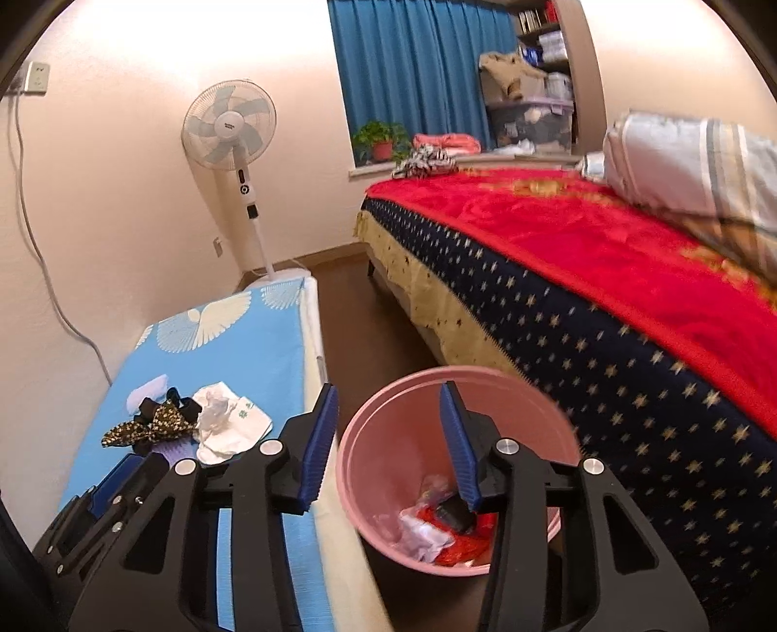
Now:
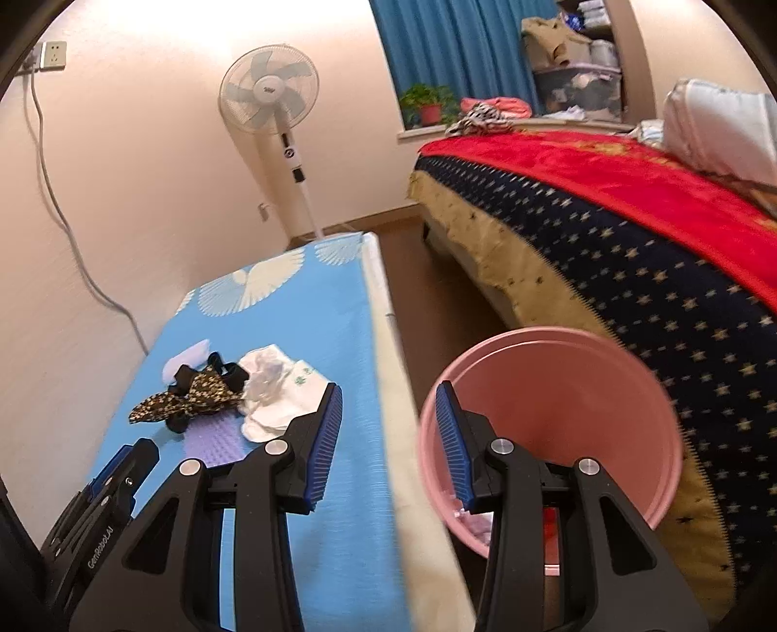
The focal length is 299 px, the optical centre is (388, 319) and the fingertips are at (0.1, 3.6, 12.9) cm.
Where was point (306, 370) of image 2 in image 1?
[248, 405]
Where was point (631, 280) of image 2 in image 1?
[531, 324]
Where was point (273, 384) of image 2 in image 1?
[221, 417]
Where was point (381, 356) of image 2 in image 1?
[310, 394]
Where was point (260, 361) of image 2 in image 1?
[209, 398]
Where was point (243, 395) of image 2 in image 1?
[196, 426]
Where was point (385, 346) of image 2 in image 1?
[313, 386]
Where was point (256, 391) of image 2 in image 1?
[207, 422]
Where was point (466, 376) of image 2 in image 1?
[382, 411]
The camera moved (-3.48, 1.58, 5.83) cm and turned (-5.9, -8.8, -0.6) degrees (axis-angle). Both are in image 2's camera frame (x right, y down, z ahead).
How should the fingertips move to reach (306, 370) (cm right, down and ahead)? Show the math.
Same point in image 1: (248, 405)
Lens distortion: too large to triangulate
Estimated depth ≈ 29.5 cm
Right of the camera ≈ -8.3 cm
Down from the camera ≈ 5.3 cm
From the fingertips = (right, down, depth) − fingertips = (-8.3, 5.3, 29.5) − (0.1, 3.6, 12.9) = (-8.4, 1.7, 16.6) cm
Between the fingers? no
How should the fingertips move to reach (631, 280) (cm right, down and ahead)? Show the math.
Same point in image 1: (531, 324)
Lens distortion: too large to triangulate
Estimated depth ≈ 22.0 cm
Right of the camera ≈ 24.0 cm
Down from the camera ≈ -3.8 cm
From the fingertips = (right, down, depth) − fingertips = (24.0, -3.8, 22.0) − (0.1, 3.6, 12.9) = (23.9, -7.4, 9.1) cm
Between the fingers? no
